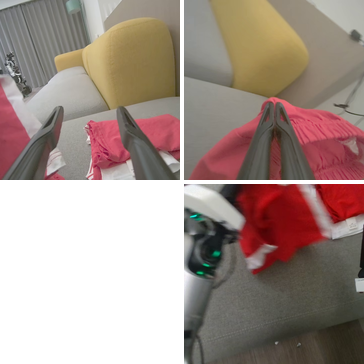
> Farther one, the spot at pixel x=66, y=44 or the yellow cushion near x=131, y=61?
The spot at pixel x=66, y=44.
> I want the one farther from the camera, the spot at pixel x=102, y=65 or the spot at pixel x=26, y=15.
The spot at pixel x=26, y=15.
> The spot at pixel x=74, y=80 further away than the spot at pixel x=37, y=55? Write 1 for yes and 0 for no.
0
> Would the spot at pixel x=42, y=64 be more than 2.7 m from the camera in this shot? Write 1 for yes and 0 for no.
1
